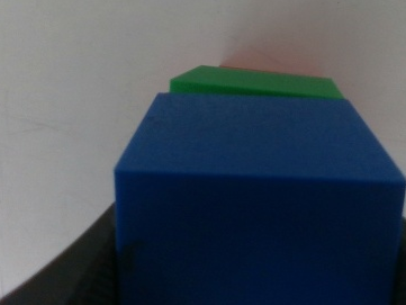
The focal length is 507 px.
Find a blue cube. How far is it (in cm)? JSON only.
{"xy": [253, 197], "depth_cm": 9.3}
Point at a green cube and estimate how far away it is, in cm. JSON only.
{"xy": [253, 81], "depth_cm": 21.4}
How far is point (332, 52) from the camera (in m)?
0.233
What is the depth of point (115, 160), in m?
0.252
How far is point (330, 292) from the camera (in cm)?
9.6
